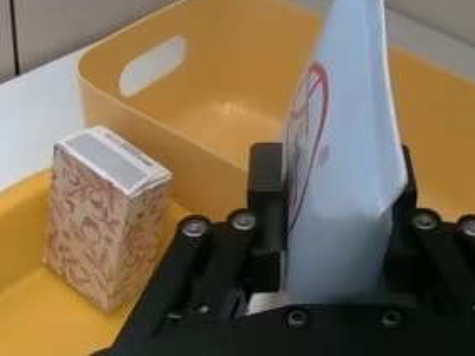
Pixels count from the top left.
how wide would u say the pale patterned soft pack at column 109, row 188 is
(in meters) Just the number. 0.069
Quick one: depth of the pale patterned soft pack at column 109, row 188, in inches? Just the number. 14.6
